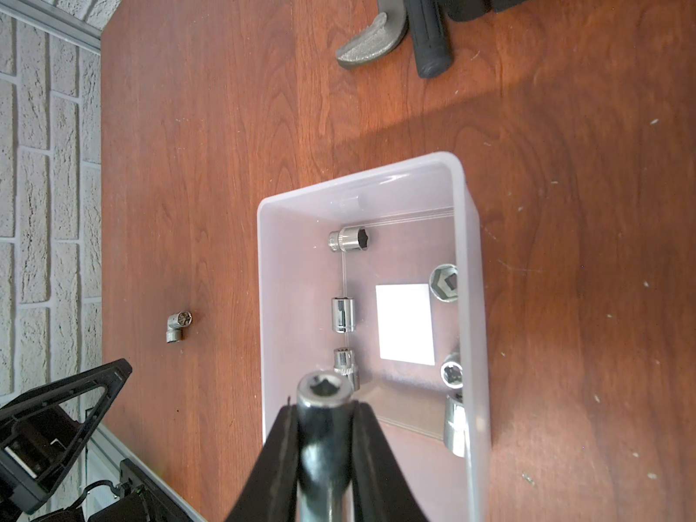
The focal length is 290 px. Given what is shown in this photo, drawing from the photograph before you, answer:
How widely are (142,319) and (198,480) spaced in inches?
9.14

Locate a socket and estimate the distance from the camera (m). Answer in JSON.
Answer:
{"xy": [322, 433], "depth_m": 0.073}

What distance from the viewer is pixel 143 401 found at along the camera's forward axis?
424 millimetres

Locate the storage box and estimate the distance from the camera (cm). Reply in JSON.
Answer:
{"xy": [272, 316], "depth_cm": 16.5}

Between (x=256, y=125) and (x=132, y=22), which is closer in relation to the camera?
(x=256, y=125)

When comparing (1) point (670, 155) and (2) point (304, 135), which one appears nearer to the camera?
(1) point (670, 155)

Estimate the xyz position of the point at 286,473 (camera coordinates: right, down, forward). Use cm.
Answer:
(-1.3, 4.2, 6.2)

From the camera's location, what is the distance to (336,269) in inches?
8.35

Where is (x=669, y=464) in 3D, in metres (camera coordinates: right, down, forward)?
(0.130, 0.077, 0.131)

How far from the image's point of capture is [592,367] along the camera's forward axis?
0.142 m

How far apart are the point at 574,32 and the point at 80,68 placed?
2.908 ft

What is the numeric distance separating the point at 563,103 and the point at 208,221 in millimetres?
320

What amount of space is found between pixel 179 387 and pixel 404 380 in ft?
1.034

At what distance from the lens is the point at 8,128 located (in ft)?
1.654

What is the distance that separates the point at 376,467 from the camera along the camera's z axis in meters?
0.061

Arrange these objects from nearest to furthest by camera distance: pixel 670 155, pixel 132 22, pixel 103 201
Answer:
pixel 670 155 → pixel 132 22 → pixel 103 201

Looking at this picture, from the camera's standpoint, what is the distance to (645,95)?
13.3cm

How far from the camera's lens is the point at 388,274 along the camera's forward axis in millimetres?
194

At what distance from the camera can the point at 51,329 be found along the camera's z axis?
53.5cm
